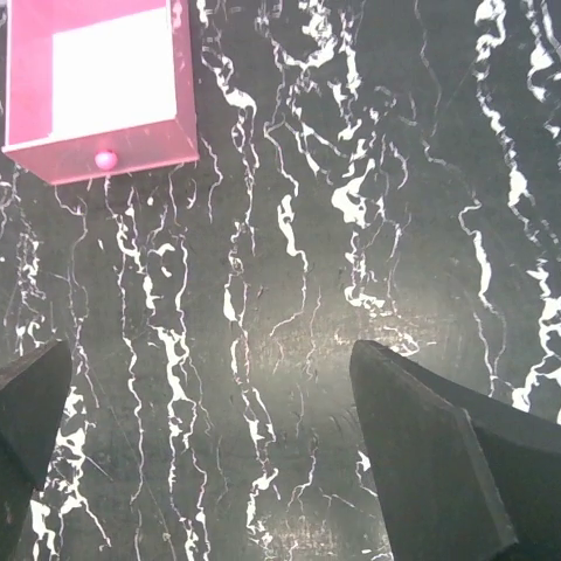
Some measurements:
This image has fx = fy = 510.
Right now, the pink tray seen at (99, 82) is 418 millimeters from the gripper tips.
